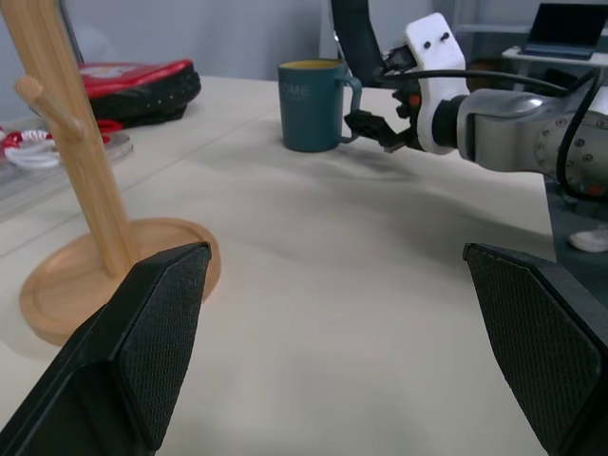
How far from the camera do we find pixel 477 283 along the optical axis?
95 millimetres

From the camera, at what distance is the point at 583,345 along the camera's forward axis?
0.06 metres

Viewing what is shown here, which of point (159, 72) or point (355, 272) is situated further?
point (159, 72)

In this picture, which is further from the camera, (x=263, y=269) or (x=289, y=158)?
(x=289, y=158)

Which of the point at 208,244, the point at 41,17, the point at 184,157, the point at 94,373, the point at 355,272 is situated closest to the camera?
the point at 94,373

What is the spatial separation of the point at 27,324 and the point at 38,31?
6.58 inches

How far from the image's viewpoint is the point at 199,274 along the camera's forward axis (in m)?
0.09

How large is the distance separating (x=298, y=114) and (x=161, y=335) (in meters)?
0.39

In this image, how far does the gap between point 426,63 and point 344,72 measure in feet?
0.41

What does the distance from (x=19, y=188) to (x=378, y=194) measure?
1.171ft

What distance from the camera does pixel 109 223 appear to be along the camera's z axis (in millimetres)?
226

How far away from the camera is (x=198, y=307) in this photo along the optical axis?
9.1 cm

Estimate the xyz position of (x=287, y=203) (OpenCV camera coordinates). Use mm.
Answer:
(-15, -23, 346)

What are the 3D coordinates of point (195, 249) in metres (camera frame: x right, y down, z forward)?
(-0.027, 0.005, 0.092)

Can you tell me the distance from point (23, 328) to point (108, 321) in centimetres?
21.8

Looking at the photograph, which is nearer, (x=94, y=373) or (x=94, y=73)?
(x=94, y=373)

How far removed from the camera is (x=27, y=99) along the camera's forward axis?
138mm

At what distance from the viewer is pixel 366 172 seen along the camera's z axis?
40.0 centimetres

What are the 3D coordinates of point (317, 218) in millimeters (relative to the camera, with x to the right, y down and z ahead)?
(12, -9, 322)

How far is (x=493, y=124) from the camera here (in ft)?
0.93

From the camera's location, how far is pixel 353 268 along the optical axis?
0.26 m

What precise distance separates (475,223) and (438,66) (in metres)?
0.14

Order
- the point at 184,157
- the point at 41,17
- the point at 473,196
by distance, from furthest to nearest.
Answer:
the point at 184,157 > the point at 473,196 > the point at 41,17
